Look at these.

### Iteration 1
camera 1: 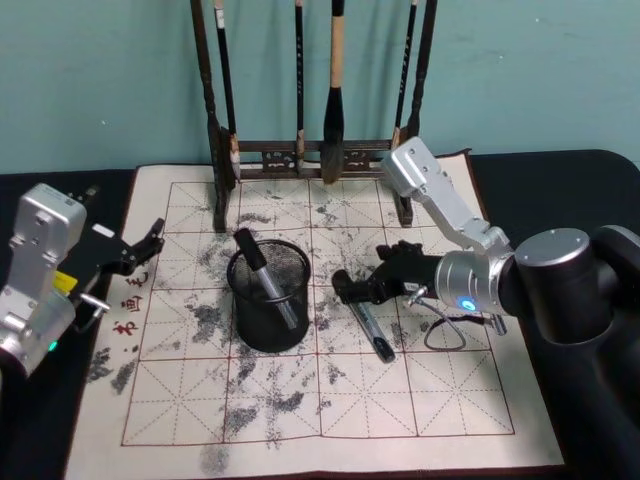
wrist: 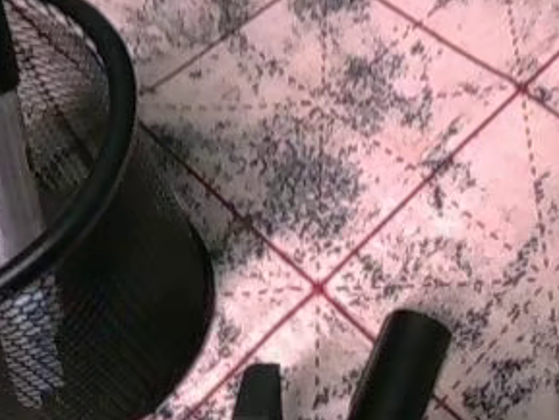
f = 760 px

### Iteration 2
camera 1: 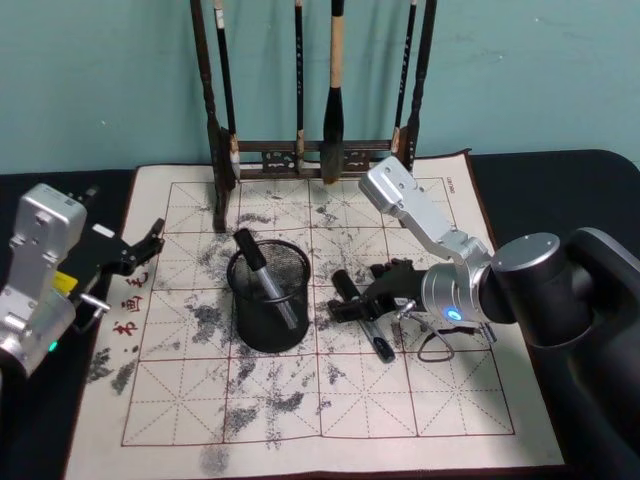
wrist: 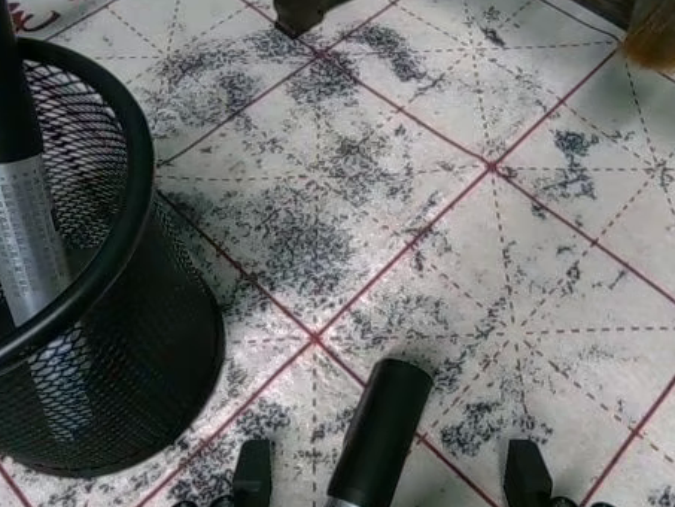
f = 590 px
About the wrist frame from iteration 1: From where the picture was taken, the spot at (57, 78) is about 8.0 in away.
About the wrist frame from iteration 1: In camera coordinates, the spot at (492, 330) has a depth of 8.6 in.
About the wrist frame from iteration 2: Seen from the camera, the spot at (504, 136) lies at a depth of 9.6 in.
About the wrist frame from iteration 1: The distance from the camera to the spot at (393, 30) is 10.9 in.
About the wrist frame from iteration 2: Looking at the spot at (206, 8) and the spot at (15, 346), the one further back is the spot at (206, 8).
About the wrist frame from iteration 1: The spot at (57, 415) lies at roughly 7.9 in from the camera.
